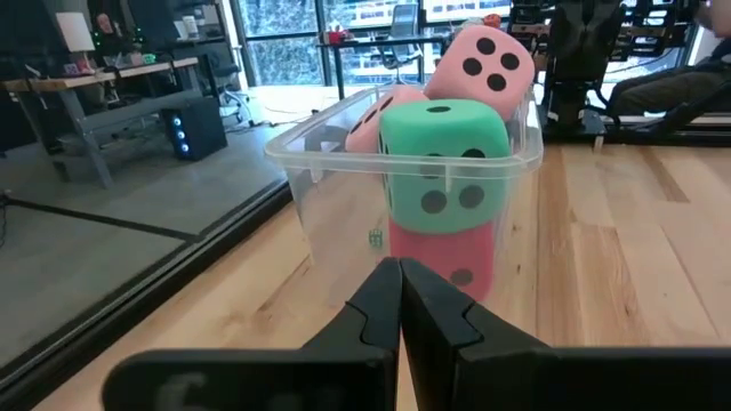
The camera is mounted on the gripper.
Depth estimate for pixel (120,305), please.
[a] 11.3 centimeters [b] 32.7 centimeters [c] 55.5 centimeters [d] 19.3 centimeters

b

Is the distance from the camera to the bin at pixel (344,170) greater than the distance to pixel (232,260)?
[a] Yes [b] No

b

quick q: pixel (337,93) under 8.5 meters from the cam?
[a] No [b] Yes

b

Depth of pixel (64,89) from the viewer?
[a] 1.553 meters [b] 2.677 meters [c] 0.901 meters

b

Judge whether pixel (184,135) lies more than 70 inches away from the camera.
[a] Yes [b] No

a

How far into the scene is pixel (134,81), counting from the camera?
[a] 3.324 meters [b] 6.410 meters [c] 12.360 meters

a

